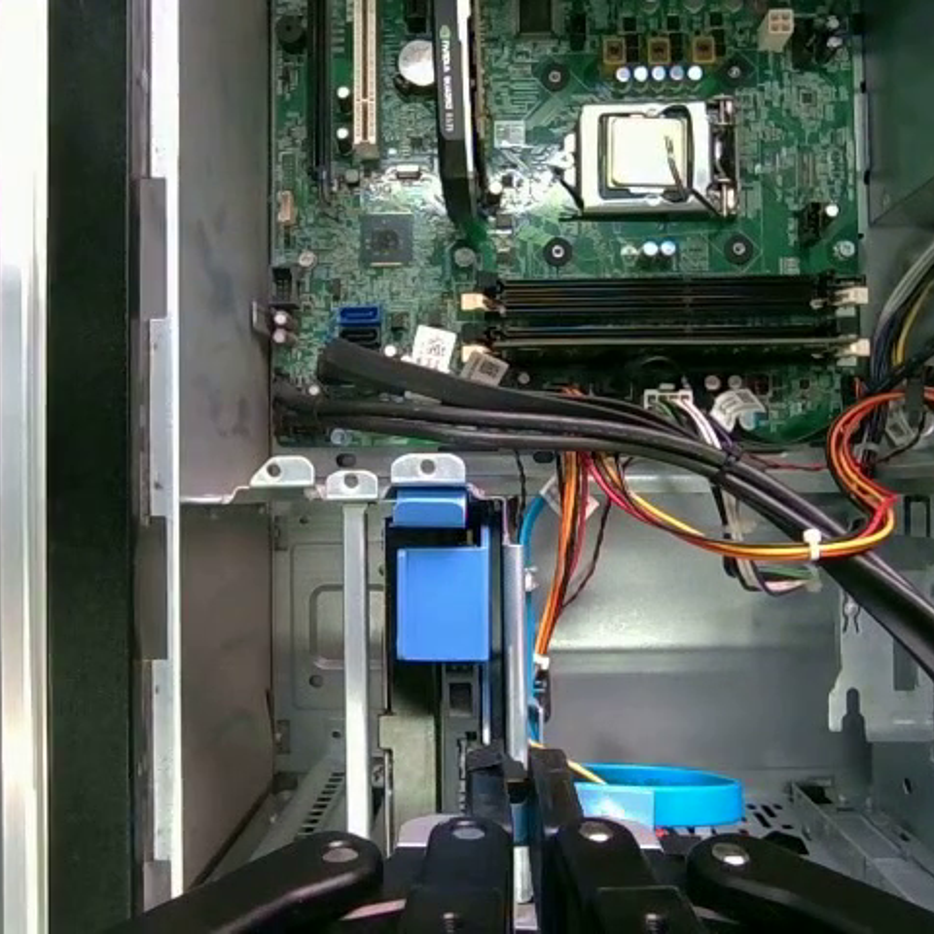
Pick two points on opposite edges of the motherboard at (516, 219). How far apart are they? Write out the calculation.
Physical size ≈ 24.4 cm
Edges: (271, 219), (859, 219)
Apparent size = 859 - 271 = 588 px
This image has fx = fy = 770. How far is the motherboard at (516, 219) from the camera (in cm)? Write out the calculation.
Depth = focal length · physical size / apparent size = 770 · 24.4 / 588 = 32.0 cm
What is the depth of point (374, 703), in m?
0.186
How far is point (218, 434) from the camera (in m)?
0.255
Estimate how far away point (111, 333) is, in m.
0.165
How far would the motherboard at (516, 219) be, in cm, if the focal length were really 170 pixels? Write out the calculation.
Depth = focal length · physical size / apparent size = 170 · 24.4 / 588 = 7.1 cm
